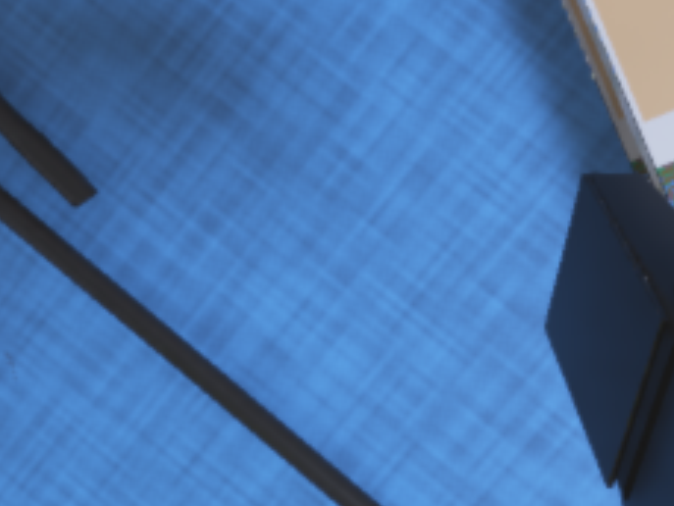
**Question:** How much distance separates the camera from the spot at pixel x=163, y=186 in cm? Leave out the unit.
**Answer:** 16.7

**Question:** How far is the spot at pixel x=66, y=280 from where the picture was taken in cm? Leave out the unit.
**Answer:** 17.0

**Question:** Find the distance between the spot at pixel x=163, y=186 and the spot at pixel x=631, y=19. (in cm) Leave out the unit.
**Answer:** 7.8

**Question:** Less than 30 centimeters from the camera: is that where the spot at pixel x=207, y=425 is? Reply YES or NO.
**Answer:** YES

**Question:** What's the distance between the spot at pixel x=207, y=425 and the spot at pixel x=66, y=280 in cm? Leave out the unit.
**Answer:** 3.5

**Question:** How far away from the viewer does the spot at pixel x=631, y=19 sit in cm? Leave out the unit.
**Answer:** 14.8

